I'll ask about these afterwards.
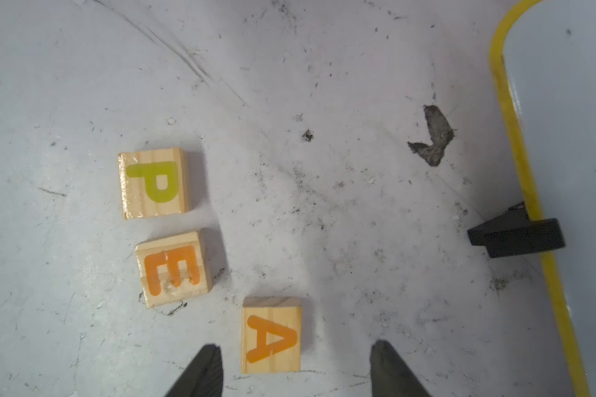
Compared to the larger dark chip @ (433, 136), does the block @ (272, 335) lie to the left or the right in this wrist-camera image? Left.
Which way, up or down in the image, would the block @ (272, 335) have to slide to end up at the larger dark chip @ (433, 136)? Up.
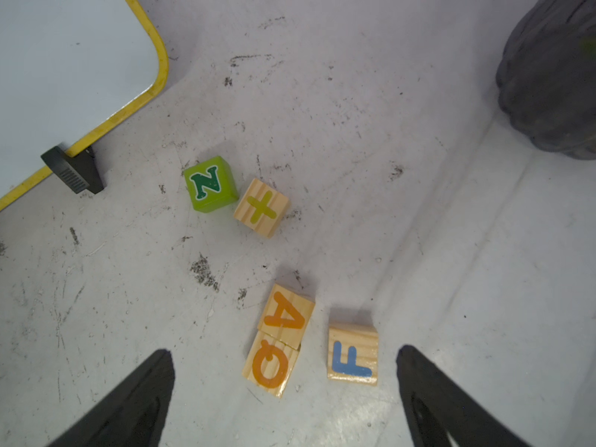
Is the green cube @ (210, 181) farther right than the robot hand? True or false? False.
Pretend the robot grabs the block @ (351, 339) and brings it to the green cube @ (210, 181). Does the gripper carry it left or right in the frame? Left.
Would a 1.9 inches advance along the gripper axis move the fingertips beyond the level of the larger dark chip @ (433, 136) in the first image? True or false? False.
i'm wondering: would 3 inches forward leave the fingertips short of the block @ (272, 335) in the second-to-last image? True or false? False.
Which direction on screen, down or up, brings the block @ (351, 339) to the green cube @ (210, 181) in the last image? Up.
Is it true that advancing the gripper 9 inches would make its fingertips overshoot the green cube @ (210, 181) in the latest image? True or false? True.
